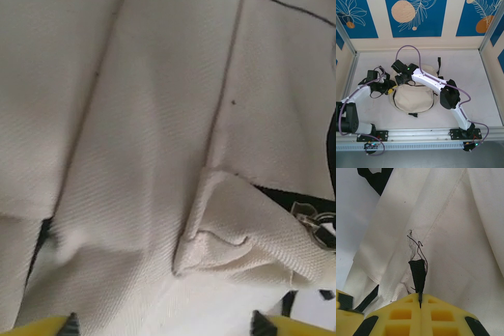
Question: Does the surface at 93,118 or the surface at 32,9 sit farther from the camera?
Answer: the surface at 93,118

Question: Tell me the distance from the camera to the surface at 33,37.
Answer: 101 mm

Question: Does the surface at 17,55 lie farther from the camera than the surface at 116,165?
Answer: no

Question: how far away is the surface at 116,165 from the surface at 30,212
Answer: 29 mm

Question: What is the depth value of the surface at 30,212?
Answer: 121 mm

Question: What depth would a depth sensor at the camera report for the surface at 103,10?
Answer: 116 mm

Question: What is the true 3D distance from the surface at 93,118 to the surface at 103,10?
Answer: 30 mm

